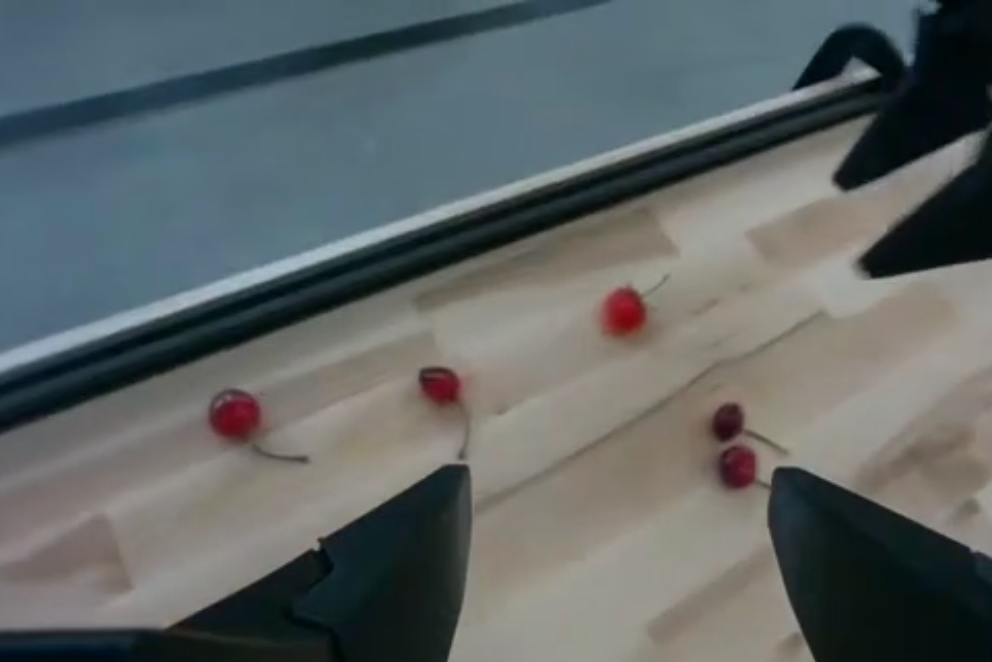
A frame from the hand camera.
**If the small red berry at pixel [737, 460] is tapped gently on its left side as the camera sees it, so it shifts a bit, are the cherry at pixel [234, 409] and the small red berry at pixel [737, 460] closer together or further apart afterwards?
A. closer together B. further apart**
B.

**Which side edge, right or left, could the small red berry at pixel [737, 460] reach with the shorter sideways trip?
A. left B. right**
B.

